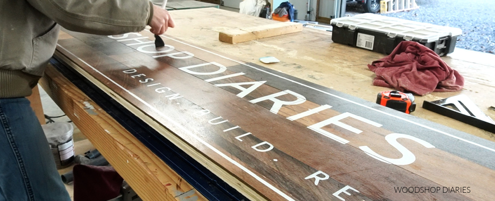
Query: Guess the length of the wooden plank on bench at [259, 31].
Result: 0.44 metres.
Query: How far away from the viewer does the red cloth rag at [415, 71] sit?
Result: 1.79 metres.
